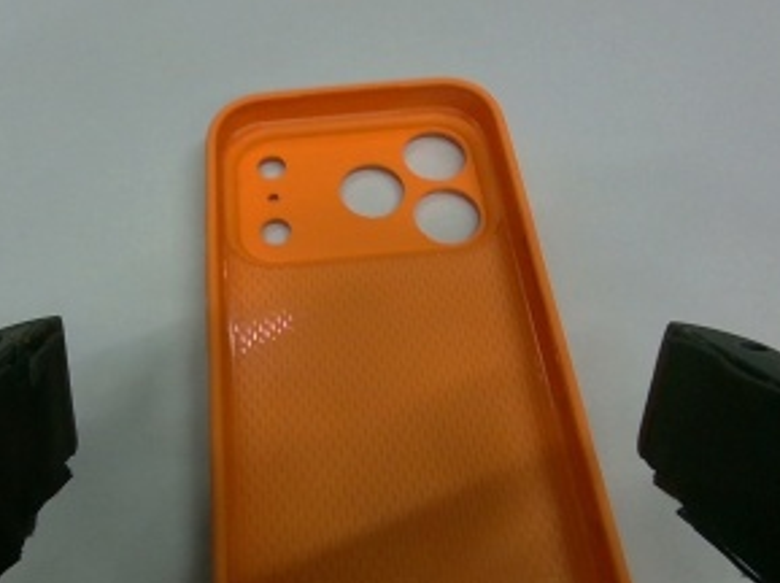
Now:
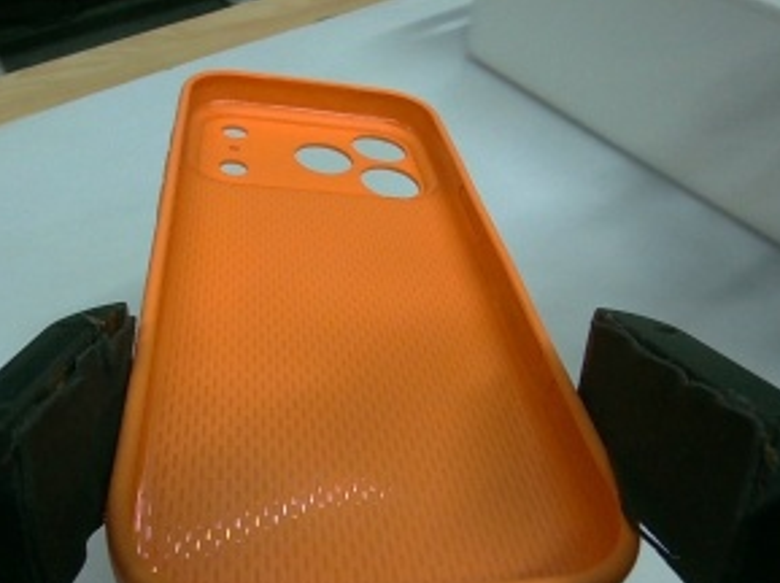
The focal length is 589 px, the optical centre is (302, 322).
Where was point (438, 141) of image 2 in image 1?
moved
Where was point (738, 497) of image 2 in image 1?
on the gripper
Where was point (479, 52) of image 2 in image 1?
out of view
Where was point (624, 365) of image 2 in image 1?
on the gripper
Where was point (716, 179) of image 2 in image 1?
out of view
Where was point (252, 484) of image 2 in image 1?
moved
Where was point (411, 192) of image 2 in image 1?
moved
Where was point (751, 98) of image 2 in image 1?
out of view
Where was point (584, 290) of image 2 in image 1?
out of view
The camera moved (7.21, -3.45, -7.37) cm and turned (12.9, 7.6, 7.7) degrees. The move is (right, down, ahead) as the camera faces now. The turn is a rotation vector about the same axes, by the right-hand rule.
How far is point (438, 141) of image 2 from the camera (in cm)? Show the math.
In image 1: it moved, so can't triangulate
Estimated depth ≈ 16.4 cm
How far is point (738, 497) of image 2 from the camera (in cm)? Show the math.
In image 1: it moves with the camera, so can't triangulate
Estimated depth ≈ 6.0 cm
